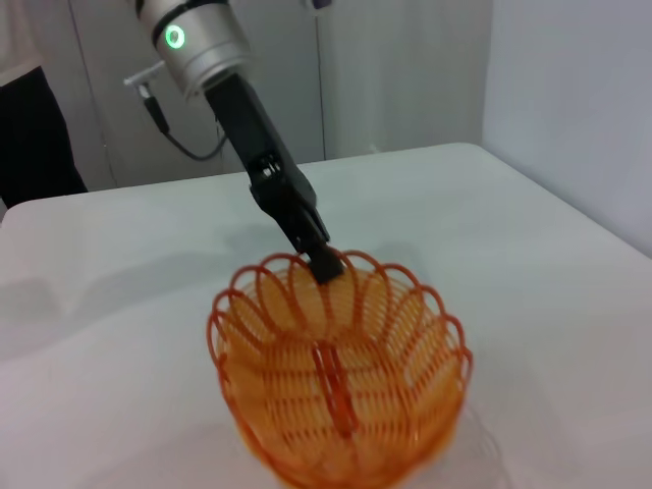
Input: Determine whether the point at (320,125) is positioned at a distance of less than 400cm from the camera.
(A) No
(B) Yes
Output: B
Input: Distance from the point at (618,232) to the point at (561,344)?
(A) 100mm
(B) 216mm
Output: B
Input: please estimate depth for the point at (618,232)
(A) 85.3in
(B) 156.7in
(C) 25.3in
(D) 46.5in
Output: C
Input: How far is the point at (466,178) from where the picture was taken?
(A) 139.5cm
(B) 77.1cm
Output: B
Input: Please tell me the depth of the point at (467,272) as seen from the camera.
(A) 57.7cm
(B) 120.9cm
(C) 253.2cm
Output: A
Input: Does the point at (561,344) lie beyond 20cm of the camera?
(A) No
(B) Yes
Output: B
